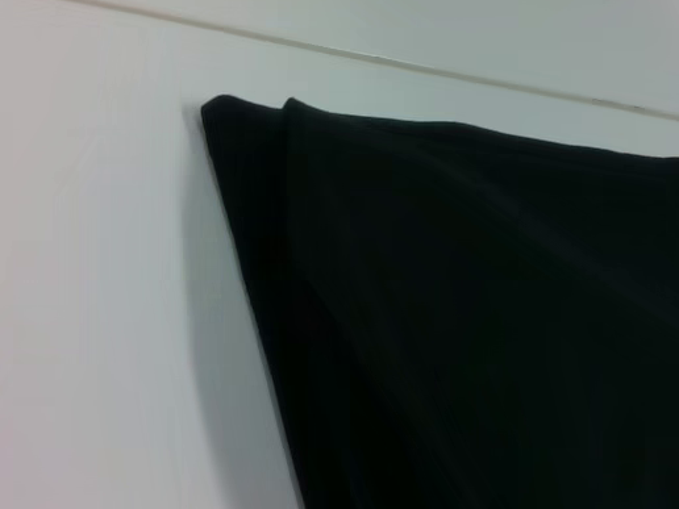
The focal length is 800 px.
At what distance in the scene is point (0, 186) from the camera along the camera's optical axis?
24.0 centimetres

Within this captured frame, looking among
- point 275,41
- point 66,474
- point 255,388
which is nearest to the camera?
point 66,474

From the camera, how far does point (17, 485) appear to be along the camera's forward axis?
0.621 feet

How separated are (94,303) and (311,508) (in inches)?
3.30

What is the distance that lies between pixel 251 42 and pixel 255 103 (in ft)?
0.126

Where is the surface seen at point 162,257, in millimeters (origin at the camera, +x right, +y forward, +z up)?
(-55, 250, -1)

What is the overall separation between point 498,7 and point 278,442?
0.330 meters

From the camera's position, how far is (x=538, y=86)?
43.2cm

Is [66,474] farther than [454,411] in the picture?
No

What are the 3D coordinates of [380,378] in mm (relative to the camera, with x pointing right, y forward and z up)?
(12, 236, -37)

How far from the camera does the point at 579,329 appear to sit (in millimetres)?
300

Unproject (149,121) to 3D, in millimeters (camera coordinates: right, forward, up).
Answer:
(-67, 284, 47)

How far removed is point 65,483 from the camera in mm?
195

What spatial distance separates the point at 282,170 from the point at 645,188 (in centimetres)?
21.3

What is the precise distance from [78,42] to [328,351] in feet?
0.488

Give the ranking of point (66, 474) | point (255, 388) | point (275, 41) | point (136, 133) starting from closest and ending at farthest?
point (66, 474) < point (255, 388) < point (136, 133) < point (275, 41)

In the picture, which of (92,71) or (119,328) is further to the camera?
(92,71)

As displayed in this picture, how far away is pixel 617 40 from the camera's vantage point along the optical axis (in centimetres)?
51.7

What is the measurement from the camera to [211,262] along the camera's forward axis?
25.7cm

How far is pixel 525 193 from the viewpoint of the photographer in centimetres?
35.9

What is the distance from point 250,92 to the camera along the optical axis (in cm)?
31.9

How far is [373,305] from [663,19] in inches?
17.07

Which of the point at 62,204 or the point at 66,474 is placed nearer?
the point at 66,474
